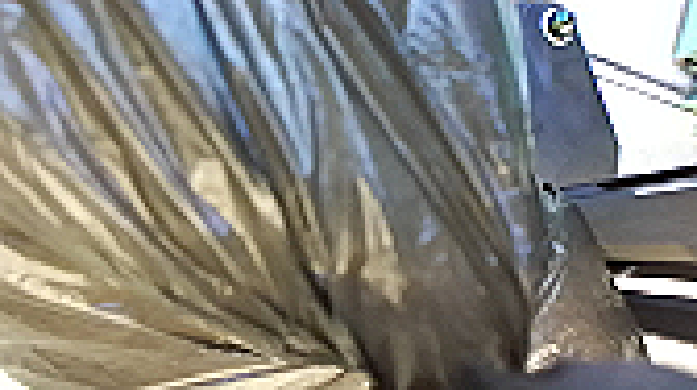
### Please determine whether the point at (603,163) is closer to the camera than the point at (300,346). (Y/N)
N

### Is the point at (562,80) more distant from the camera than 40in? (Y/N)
N

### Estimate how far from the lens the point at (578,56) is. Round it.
Approximately 22in.

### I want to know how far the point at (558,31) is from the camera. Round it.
Somewhere near 21in.

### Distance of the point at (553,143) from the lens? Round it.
Somewhere near 21in.

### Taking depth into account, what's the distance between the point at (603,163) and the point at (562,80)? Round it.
Roughly 6in.

